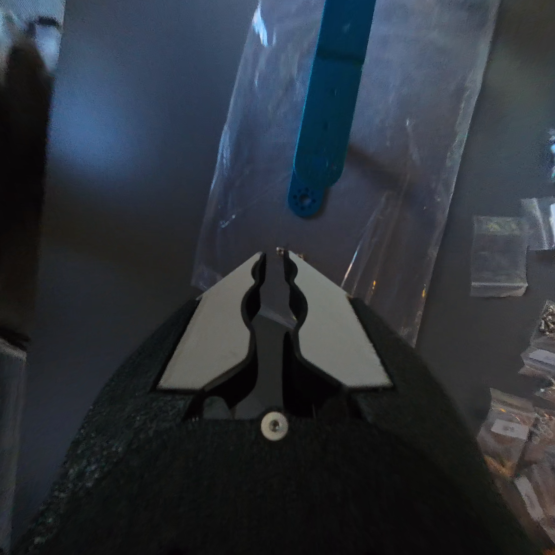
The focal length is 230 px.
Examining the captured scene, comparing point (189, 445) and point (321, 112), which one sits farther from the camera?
point (321, 112)

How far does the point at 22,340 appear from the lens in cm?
33.2

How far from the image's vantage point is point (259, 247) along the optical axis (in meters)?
0.171

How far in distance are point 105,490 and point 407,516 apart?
54 millimetres

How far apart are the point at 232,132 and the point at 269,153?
31 millimetres

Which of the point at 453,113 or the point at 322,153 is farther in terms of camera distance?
the point at 453,113

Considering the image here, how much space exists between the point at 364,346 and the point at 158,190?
17.1cm

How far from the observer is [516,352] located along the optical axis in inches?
6.93

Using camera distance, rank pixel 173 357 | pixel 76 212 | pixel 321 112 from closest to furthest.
1. pixel 173 357
2. pixel 321 112
3. pixel 76 212

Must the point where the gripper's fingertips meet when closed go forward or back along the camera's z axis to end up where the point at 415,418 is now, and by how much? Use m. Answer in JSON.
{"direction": "back", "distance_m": 0.096}

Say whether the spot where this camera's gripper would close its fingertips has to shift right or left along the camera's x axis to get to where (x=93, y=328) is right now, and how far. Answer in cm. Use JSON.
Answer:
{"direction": "left", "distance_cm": 13.2}

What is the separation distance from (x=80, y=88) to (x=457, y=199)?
0.287 metres

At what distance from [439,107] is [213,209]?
0.184 m

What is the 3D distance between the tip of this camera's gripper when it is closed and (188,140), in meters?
0.107

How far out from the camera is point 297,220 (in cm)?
17.2

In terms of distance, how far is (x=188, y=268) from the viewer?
17.0cm

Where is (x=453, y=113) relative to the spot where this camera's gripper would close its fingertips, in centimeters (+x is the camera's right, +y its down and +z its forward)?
(13.2, -10.8, 2.2)

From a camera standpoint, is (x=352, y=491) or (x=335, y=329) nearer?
(x=352, y=491)

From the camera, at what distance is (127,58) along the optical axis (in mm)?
168

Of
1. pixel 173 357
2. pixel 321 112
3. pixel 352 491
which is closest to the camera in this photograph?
pixel 352 491

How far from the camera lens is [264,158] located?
0.561 ft

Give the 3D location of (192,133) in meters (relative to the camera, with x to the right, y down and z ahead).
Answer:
(-0.062, -0.105, 0.170)

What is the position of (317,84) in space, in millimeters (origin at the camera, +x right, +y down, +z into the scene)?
(20, -96, 116)

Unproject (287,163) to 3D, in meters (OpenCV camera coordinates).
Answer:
(0.007, -0.084, 0.171)

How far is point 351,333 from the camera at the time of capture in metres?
0.079

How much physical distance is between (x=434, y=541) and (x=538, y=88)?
28.6 centimetres

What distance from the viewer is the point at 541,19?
17.5 cm
